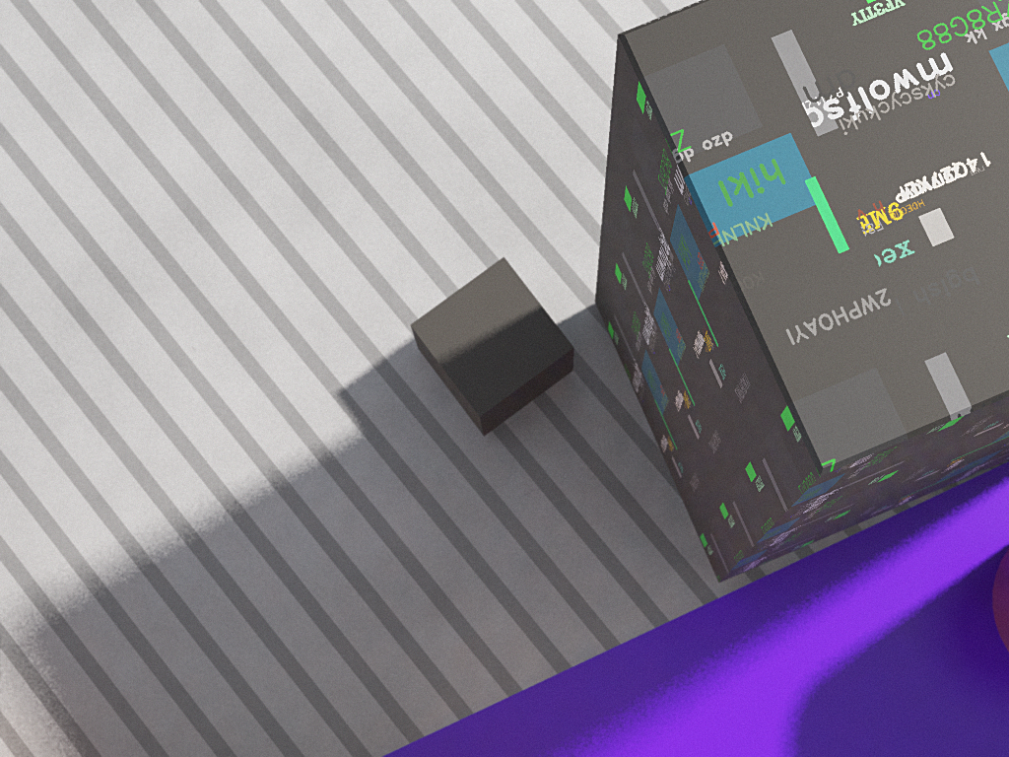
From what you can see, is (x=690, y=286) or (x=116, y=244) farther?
(x=116, y=244)

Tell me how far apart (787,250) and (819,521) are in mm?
108

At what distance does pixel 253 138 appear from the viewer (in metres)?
0.46

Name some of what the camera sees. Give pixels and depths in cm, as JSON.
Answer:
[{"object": "cube", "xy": [494, 346], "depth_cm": 42.3}]

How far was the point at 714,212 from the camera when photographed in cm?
27.6

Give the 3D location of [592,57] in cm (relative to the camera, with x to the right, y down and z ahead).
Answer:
(2.2, -7.8, 46.3)

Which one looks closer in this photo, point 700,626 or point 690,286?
point 690,286

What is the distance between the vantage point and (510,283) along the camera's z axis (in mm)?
426

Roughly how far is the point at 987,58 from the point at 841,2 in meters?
0.02

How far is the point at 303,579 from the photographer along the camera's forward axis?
0.44 m

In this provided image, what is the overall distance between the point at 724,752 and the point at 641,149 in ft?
0.58

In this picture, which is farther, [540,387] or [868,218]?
[540,387]

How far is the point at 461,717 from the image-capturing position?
43.3 cm

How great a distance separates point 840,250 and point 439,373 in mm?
177

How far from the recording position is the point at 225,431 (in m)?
0.45

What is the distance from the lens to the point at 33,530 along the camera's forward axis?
444 mm

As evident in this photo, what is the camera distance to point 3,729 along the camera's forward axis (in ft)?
1.43

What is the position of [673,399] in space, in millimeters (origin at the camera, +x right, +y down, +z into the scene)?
(34, 4, 385)
